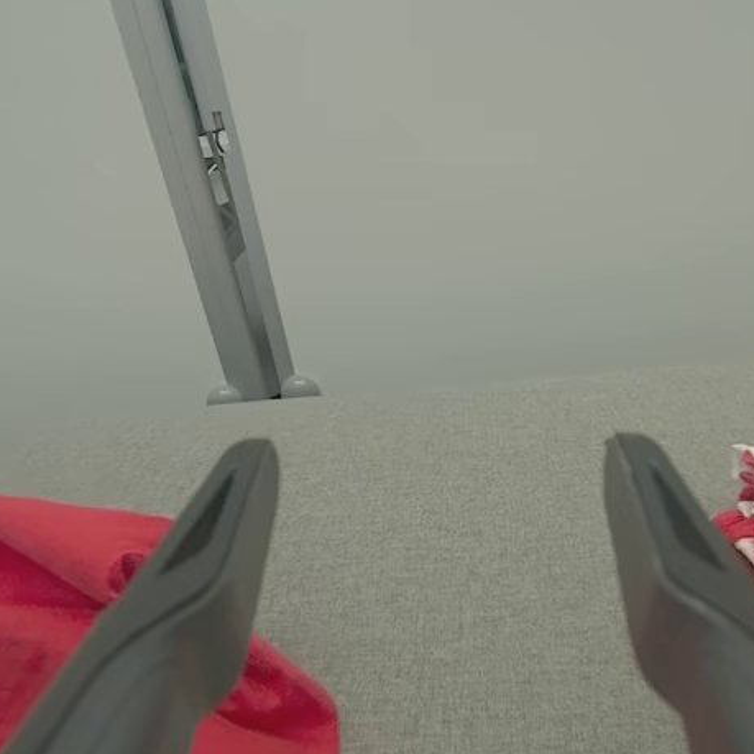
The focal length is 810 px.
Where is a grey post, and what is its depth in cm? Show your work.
Pixel: (170, 64)
Edge pixels: (133, 76), (218, 54)
Size in the image = √((218 − 133)² + (76 − 54)²) = 88 px
Actual size ≈ 7.4 cm
Depth = focal length × actual size / size in the image = 810 × 7.4 / 88 = 68.1 cm
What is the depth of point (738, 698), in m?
0.07
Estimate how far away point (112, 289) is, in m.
0.78
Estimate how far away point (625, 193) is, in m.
0.69
